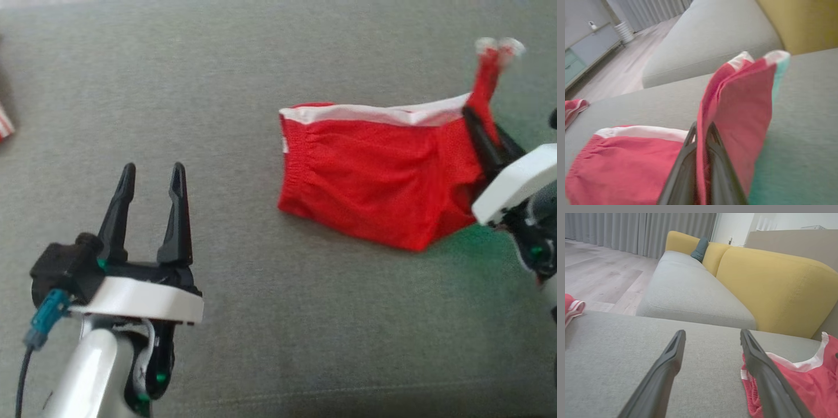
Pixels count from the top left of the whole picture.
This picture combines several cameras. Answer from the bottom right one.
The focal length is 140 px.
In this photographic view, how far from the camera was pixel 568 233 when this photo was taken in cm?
292.4

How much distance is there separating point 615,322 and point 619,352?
0.116 metres

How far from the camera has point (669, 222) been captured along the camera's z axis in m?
3.175

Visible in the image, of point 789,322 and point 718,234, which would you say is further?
point 718,234

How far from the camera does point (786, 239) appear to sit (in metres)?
1.065

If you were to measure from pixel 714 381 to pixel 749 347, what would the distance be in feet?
0.607

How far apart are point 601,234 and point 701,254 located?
2.362m

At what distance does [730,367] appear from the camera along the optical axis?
0.278 m

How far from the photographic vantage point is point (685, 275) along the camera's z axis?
38.27 inches

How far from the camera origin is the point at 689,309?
0.586 meters

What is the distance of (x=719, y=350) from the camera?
320mm

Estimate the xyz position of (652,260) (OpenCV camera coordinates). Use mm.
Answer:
(-1083, -1228, 3208)

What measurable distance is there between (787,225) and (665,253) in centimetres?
162.5

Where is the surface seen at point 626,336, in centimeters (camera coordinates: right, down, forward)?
(-15.8, 4.4, 30.2)

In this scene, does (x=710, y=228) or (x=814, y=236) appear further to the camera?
(x=710, y=228)

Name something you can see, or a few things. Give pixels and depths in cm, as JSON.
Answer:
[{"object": "teal cushion", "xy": [700, 250], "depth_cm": 227.4}, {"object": "grey seat", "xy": [689, 295], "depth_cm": 65.8}, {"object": "yellow backrest", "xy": [774, 286], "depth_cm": 67.2}]

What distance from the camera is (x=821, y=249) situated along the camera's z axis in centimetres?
77.8

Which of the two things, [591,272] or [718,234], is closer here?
[591,272]
